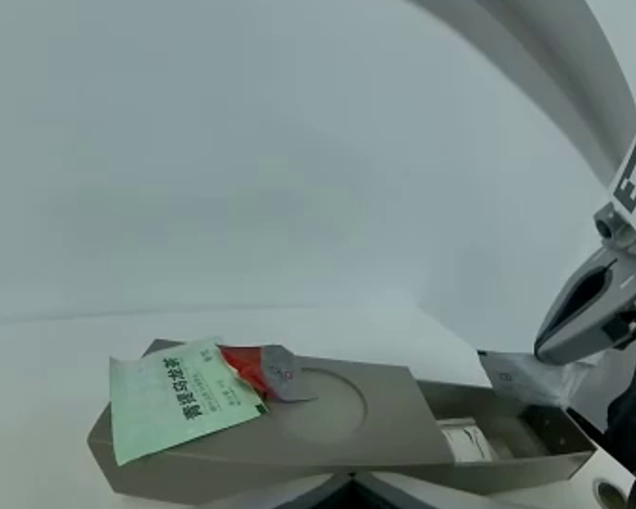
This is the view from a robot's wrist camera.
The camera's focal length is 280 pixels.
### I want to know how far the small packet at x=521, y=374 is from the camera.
Roughly 19.3 cm

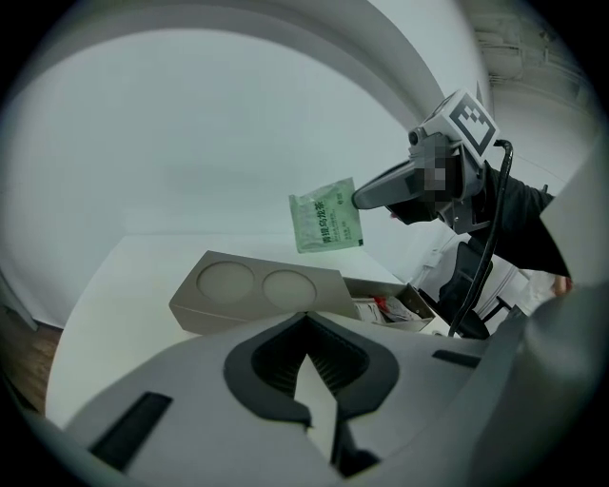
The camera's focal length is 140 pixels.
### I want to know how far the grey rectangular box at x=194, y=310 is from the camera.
Roughly 12.6 cm

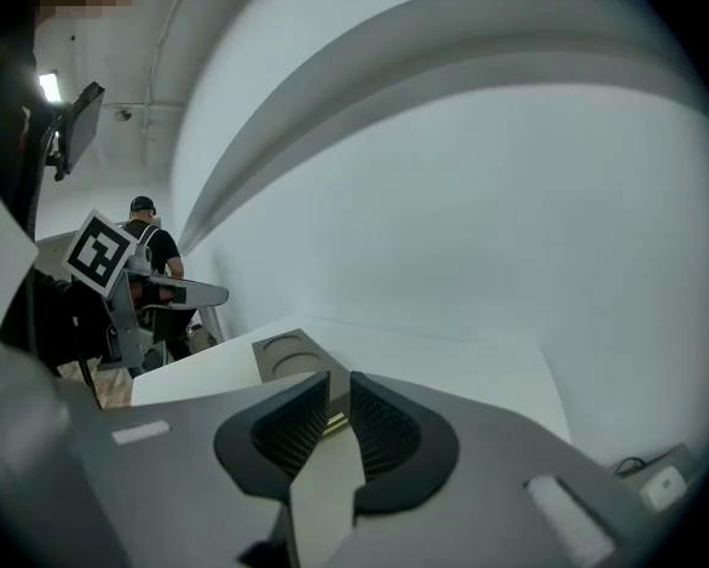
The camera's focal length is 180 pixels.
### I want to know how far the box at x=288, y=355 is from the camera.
Roughly 30.9 cm

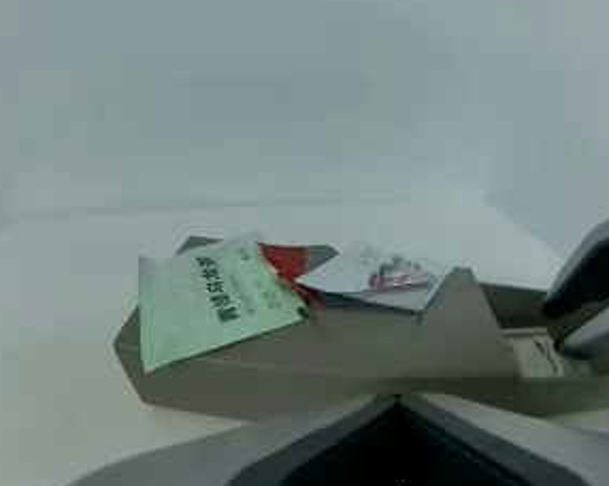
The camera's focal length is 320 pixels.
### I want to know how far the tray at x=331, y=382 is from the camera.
Roughly 16.9 cm

